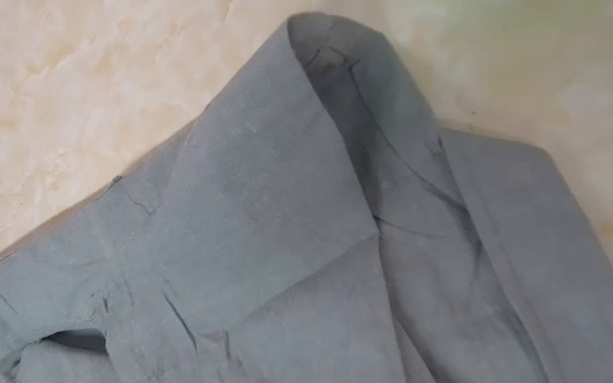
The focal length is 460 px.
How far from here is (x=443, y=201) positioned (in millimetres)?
210

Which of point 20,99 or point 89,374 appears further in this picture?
point 20,99

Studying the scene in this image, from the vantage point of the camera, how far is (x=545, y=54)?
0.721ft

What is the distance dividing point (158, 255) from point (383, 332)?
120 mm

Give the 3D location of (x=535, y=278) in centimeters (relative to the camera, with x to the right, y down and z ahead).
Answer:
(9.1, 3.4, 19.2)

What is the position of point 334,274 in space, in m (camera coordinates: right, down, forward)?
(0.012, 0.037, 0.212)

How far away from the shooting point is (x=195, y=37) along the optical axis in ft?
0.948

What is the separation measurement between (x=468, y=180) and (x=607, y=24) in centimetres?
8.6

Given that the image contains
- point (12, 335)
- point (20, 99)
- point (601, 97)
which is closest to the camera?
point (601, 97)

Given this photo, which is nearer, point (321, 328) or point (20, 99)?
point (321, 328)

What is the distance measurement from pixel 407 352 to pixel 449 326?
0.021 metres

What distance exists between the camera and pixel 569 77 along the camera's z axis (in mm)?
216

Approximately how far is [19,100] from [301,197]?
268 mm

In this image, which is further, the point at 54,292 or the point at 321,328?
the point at 54,292

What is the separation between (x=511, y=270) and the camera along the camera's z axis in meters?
0.194

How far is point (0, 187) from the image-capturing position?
1.112 ft

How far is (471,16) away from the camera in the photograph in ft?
0.764

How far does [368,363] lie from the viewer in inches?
7.75

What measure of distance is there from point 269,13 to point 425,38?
91 mm

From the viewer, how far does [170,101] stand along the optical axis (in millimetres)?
290

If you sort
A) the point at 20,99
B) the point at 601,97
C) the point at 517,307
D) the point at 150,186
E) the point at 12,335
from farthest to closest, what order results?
the point at 20,99, the point at 12,335, the point at 150,186, the point at 601,97, the point at 517,307

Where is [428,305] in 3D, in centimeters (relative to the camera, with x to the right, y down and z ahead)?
(5.2, 4.8, 20.4)

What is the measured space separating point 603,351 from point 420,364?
6.8 cm
